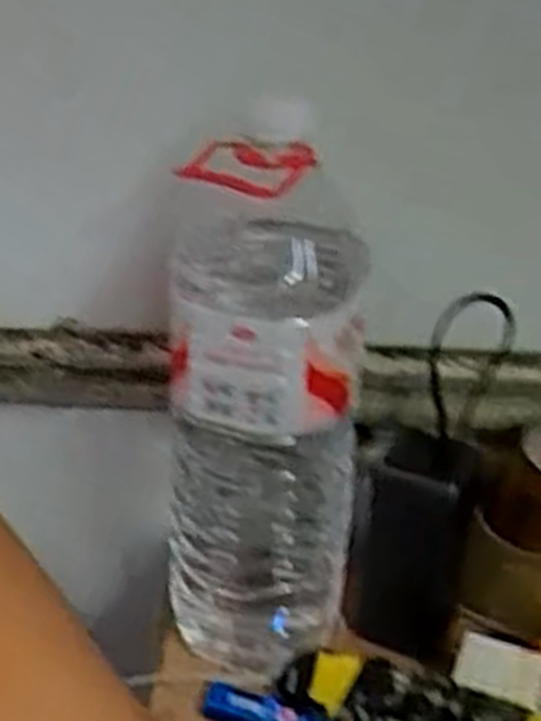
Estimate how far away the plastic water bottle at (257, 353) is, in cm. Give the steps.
Opposite edges: (272, 96), (272, 675)
Real size ≈ 32.0 cm
Size in pixels = 675 − 96 = 579 px
Focal length ≈ 1030 px
Distance = focal length × real size / size in pixels = 1030 × 32.0 / 579 = 56.9 cm
